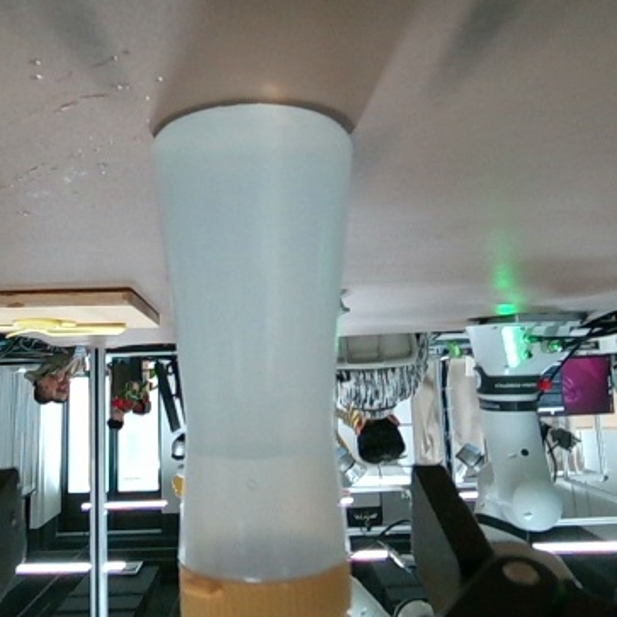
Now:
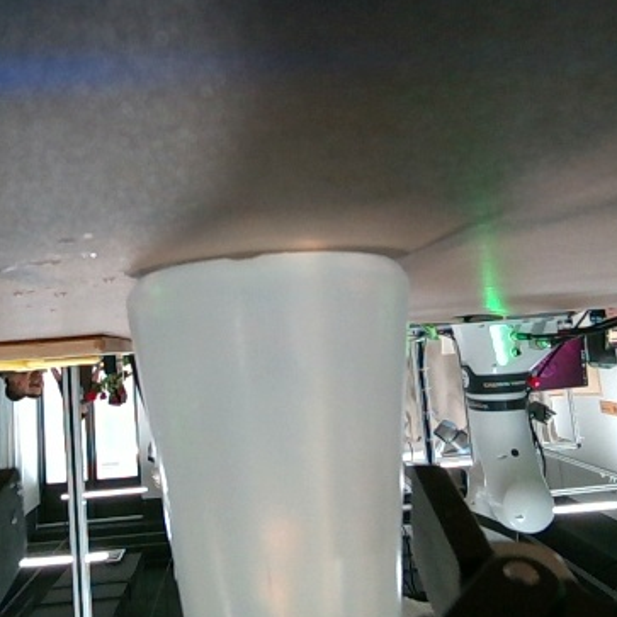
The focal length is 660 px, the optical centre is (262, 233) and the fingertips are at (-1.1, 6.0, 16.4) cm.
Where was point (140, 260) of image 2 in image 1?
[156, 110]
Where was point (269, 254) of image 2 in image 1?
[249, 103]
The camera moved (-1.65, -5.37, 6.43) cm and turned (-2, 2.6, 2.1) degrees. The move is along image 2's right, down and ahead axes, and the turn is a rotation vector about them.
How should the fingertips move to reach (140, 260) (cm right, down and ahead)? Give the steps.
In image 1: (156, 110)
Lens distortion: small
Corrected for the turn = (156, 110) rotated by (2, -2.6, -2.1) degrees = (119, 89)
Shift in y = 89 − 260 = -171 px
Pixels from centre = 89 − 233 = -144 px
Depth = (focal length × move down − pixels from centre × move ahead) ÷ shift = (660 × (-5.37) − (-144) × 6.43) ÷ (-171) = (-3544.2 − (-925.92)) ÷ (-171) = -2618.28 ÷ (-171) = 15.3 cm
Right of the camera = (x − centre x) × depth ÷ focal length = (140 − 262) × 15.3 ÷ 660 = -2.8 cm
Down from the camera = (y − centre y) × depth ÷ focal length = (260 − 233) × 15.3 ÷ 660 = 0.6 cm
Offset = (right, down, depth) − fingertips = (-2.8, 0.6, 15.3) − (-1.1, 6.0, 16.4) = (-1.7, -5.4, -1.1) cm
Would closing now pinch that exact spot? no
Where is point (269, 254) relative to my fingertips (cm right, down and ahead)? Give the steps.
In image 1: (249, 103)
Lens distortion: small
Corrected for the turn = (249, 103) rotated by (2, -2.6, -2.1) degrees = (214, 80)
Shift in y = 80 − 254 = -174 px
Pixels from centre = 80 − 233 = -153 px
Depth = (focal length × move down − pixels from centre × move ahead) ÷ shift = (660 × (-5.37) − (-153) × 6.43) ÷ (-174) = (-3544.2 − (-983.79)) ÷ (-174) = -2560.41 ÷ (-174) = 14.7 cm
Right of the camera = (x − centre x) × depth ÷ focal length = (269 − 262) × 14.7 ÷ 660 = 0.2 cm
Down from the camera = (y − centre y) × depth ÷ focal length = (254 − 233) × 14.7 ÷ 660 = 0.5 cm
Offset = (right, down, depth) − fingertips = (0.2, 0.5, 14.7) − (-1.1, 6.0, 16.4) = (1.3, -5.5, -1.7) cm
Would closing now pinch that exact spot? no
